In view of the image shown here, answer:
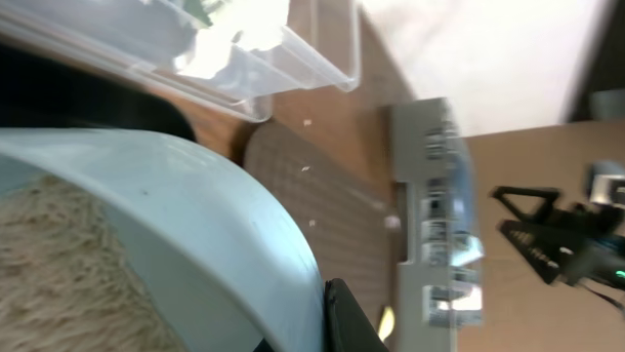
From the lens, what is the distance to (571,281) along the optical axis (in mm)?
353

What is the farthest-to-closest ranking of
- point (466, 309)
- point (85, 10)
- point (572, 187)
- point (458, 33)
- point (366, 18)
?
point (572, 187), point (466, 309), point (458, 33), point (366, 18), point (85, 10)

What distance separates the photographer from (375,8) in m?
0.562

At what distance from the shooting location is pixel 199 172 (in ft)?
0.251

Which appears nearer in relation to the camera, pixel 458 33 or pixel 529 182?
pixel 458 33

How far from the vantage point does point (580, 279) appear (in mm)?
355

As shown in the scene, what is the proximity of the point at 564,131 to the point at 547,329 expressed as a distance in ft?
1.925

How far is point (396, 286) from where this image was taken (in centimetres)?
58.2

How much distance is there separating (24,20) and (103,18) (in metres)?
0.032

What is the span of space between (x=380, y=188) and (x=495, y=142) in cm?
72.8

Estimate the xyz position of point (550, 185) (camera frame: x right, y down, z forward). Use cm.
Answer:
(72.2, 2.8, 98.9)

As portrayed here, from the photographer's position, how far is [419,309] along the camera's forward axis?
0.553 meters

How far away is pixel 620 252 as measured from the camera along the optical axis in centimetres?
35.7

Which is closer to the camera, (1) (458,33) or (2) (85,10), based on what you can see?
(2) (85,10)

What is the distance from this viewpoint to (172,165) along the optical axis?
0.072 meters

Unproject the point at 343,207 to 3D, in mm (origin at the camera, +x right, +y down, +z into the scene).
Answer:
(41, 41, 434)

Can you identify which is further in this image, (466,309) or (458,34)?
(466,309)

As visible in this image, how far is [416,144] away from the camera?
630 millimetres

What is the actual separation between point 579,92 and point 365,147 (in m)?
0.693

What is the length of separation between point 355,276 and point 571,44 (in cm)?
63.7

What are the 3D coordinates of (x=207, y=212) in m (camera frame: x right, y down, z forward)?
(-0.021, 0.007, 0.066)

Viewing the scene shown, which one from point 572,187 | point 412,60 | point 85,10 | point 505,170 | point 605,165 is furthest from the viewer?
point 505,170
